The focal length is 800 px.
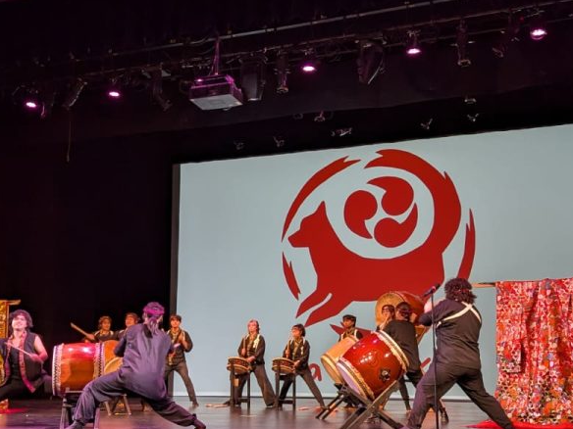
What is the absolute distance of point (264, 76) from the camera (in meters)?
9.76

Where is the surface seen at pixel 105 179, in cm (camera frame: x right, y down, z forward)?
(-278, -53, 1223)

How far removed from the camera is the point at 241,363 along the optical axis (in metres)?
10.6

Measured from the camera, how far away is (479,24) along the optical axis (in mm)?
9224

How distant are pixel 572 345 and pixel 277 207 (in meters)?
4.96

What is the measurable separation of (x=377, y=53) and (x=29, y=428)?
5.44 meters

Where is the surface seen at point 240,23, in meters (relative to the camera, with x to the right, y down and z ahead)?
(-0.52, -2.14, 9.06)

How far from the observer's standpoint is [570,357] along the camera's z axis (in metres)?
7.63

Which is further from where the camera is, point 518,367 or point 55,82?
point 55,82

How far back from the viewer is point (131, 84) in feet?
35.2

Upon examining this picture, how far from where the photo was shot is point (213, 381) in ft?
37.9

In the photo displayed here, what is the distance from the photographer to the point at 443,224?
10.6m

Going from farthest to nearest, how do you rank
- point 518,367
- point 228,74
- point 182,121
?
point 182,121 > point 228,74 > point 518,367

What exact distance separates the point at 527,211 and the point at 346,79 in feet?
9.18

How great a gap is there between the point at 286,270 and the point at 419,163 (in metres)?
2.37

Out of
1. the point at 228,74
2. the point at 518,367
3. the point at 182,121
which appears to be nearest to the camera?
the point at 518,367

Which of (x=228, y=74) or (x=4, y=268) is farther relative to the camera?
(x=4, y=268)

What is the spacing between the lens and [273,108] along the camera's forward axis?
1068cm

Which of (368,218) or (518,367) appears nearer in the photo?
(518,367)

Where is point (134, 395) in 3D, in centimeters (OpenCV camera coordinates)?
(-125, 149, 654)

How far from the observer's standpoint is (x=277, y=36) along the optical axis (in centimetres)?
946

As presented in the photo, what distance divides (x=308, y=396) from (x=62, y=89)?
5749mm

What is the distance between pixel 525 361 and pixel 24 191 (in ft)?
26.1
